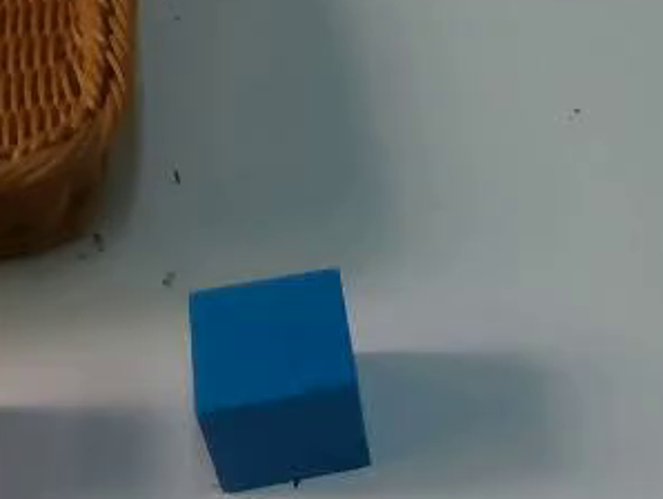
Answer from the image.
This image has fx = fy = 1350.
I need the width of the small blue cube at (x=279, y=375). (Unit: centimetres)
5
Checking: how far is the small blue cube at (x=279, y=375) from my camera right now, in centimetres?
42
